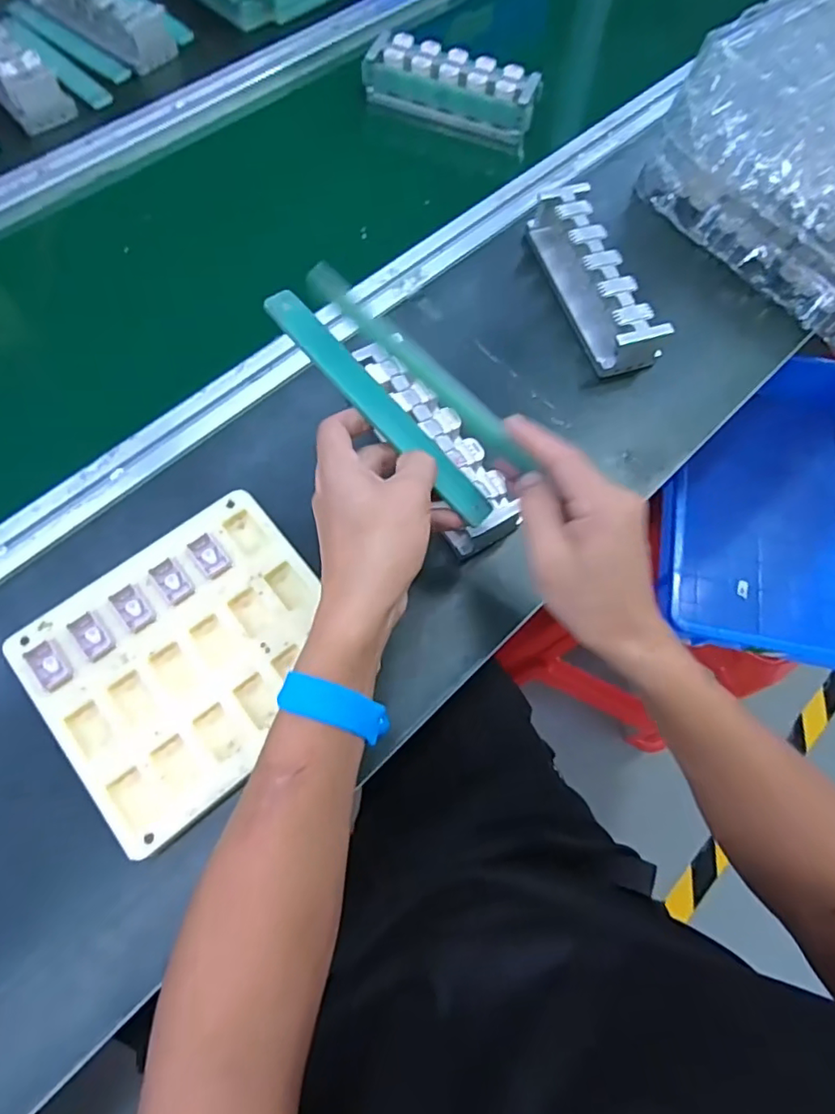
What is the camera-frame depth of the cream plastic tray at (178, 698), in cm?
41.2
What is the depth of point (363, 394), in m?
0.372
